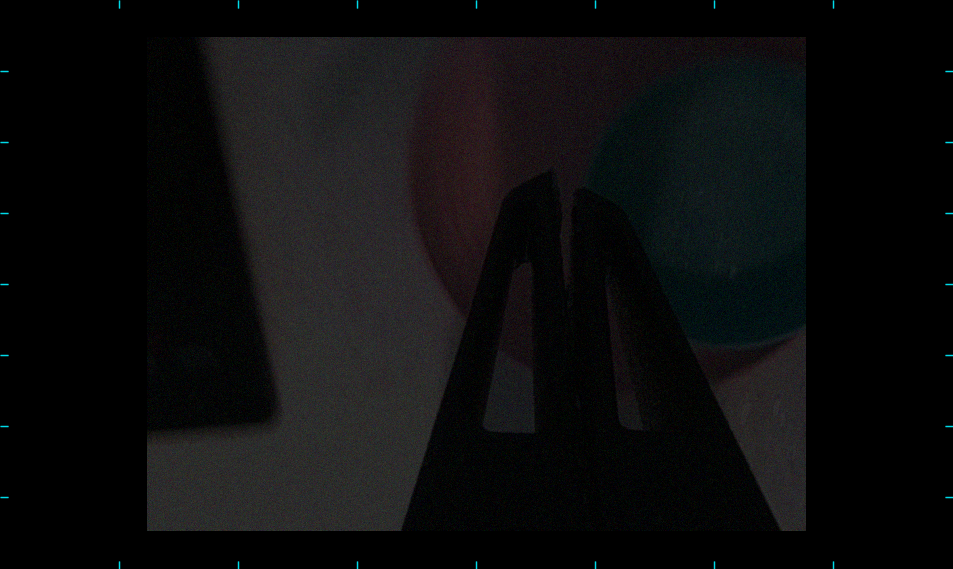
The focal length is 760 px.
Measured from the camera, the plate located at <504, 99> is 33.9 centimetres away.
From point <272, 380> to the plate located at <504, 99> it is 19.0 centimetres.
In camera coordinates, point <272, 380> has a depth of 40.4 centimetres.
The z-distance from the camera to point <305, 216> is 38.0 centimetres.
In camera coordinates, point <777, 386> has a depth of 35.2 centimetres.
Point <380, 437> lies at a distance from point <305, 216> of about 12.1 centimetres.
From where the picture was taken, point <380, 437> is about 40.3 centimetres away.
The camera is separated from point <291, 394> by 40.5 centimetres.
